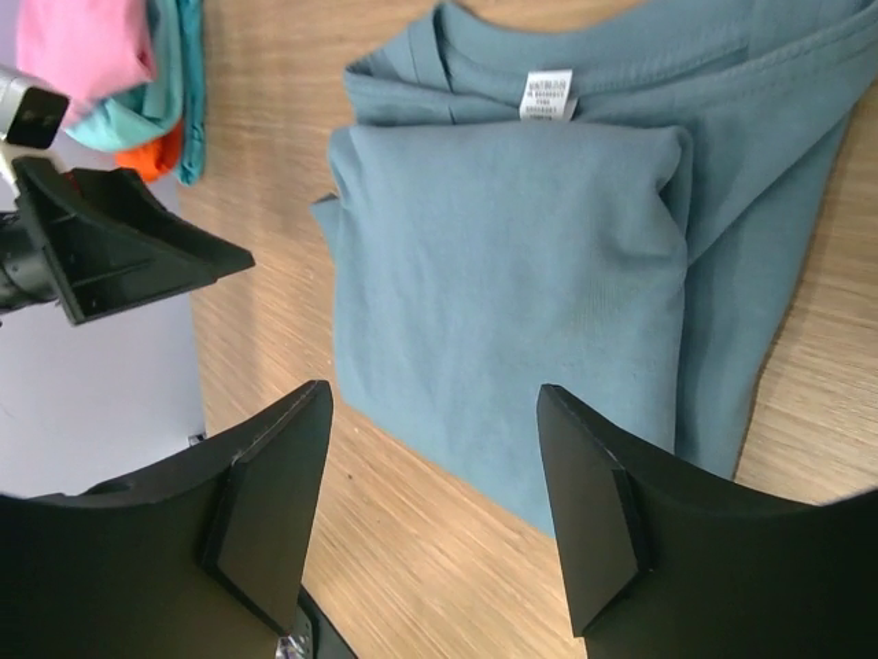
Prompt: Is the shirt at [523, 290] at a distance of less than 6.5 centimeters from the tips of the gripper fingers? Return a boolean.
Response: False

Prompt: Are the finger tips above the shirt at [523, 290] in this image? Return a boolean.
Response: False

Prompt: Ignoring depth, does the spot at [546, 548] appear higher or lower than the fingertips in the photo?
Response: Lower

